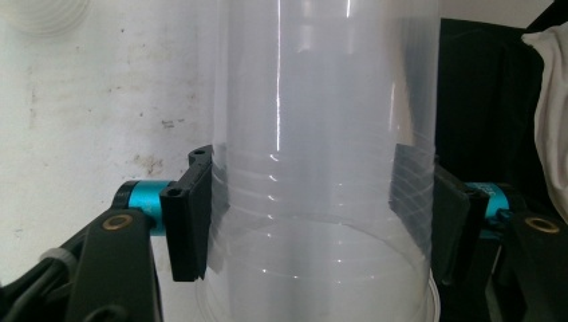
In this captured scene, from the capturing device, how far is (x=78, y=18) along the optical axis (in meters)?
0.22

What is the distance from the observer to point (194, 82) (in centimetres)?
21.2

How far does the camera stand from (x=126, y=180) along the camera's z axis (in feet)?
0.66

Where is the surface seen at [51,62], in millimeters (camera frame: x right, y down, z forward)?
(-173, -73, 214)

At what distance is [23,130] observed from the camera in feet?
0.68

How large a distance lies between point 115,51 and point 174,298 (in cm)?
18.2

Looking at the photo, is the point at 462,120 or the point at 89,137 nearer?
the point at 89,137

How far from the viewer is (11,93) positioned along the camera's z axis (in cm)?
21.0

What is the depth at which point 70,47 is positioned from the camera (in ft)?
0.71

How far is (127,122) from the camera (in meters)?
0.21

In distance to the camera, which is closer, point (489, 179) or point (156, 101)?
point (156, 101)

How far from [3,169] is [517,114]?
47.2 cm

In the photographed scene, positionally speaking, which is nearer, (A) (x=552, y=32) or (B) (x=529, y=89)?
(B) (x=529, y=89)

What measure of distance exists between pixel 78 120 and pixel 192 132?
0.08 m

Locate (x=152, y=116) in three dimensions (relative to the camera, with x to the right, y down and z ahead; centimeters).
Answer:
(-9.5, -3.2, 20.8)

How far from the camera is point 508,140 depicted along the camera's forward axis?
1.046 feet

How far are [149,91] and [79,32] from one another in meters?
0.07
